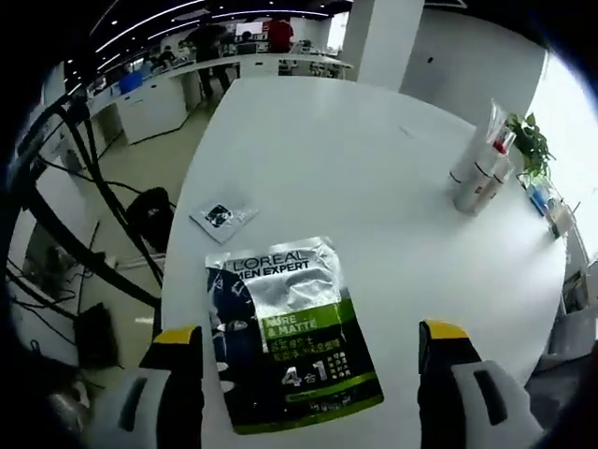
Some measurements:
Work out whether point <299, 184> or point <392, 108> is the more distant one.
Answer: Probably point <392, 108>.
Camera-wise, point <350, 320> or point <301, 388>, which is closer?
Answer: Pretty sure it's point <301, 388>.
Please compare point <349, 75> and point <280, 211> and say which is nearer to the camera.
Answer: Point <280, 211>, I think.
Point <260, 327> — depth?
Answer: 13.4 cm or so.
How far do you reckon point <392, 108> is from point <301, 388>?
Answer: About 72.2 cm, straight-line.
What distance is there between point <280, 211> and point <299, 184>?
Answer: 4.8 cm or so.
